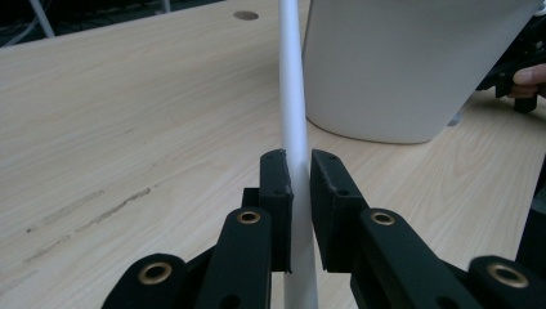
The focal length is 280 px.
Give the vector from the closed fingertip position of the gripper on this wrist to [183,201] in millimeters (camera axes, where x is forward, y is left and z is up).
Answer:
(126, 86, -34)

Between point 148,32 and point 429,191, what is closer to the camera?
point 429,191

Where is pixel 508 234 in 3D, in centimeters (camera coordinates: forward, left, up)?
(25.0, -21.4, -7.3)

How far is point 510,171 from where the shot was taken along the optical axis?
1.015 feet

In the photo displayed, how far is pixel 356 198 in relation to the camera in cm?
7.5

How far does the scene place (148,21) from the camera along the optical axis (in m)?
0.483

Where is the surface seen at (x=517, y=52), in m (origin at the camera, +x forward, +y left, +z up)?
(0.333, -0.295, 0.123)

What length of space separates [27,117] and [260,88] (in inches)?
10.21

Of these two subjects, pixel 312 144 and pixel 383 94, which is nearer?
pixel 383 94

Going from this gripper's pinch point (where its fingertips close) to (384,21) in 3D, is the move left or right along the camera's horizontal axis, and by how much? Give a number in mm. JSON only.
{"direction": "right", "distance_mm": 80}

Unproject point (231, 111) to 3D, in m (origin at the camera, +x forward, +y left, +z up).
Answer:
(0.331, 0.048, 0.051)

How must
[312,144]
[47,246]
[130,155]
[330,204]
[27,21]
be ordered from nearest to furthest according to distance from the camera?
[330,204] → [47,246] → [130,155] → [312,144] → [27,21]

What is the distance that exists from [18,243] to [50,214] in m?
0.026

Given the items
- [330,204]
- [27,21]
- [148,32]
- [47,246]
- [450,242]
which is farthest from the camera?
[27,21]

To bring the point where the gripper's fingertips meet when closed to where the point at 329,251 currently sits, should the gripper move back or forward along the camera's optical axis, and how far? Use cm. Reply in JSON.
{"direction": "back", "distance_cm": 3.4}

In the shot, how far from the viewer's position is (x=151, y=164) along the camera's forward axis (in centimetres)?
26.3

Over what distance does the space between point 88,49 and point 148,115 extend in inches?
7.36

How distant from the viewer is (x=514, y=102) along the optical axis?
0.418 m

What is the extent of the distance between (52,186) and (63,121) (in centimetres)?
8.8

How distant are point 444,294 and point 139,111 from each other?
32.9 cm

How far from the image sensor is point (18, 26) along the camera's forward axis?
174.6 centimetres

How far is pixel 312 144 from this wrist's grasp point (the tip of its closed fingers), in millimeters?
197

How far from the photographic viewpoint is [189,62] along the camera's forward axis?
0.400m

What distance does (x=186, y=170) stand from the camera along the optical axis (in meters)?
0.262

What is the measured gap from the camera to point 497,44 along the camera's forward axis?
0.767ft

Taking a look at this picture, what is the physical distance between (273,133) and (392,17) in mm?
156

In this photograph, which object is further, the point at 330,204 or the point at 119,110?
the point at 119,110
